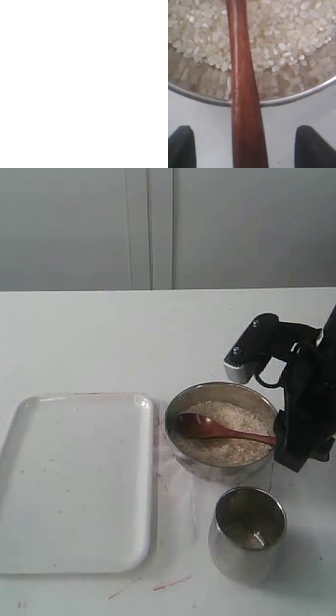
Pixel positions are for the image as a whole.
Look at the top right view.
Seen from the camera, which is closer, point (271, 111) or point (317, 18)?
point (317, 18)

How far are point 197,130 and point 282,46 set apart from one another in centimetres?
8.1

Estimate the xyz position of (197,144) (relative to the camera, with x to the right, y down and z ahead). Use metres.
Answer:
(-0.035, 0.038, 0.192)

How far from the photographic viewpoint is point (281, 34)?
0.480 feet

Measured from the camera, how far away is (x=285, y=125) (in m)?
0.194

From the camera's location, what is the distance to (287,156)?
0.198 meters

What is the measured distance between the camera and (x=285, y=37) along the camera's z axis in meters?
0.146

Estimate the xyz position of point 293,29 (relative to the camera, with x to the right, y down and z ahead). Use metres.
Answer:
(0.020, -0.026, 0.146)

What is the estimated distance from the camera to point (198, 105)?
187 millimetres

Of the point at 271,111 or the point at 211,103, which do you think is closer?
the point at 211,103

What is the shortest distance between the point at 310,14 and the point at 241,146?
0.072m

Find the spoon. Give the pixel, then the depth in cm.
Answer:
(246,132), 11.2 cm

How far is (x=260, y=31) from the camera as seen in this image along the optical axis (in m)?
0.147

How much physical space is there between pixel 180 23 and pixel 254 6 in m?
0.036

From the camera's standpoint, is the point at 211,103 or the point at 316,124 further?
the point at 316,124

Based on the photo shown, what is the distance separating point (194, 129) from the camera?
0.189m

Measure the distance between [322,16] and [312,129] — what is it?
5.7 cm

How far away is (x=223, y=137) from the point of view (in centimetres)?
19.2
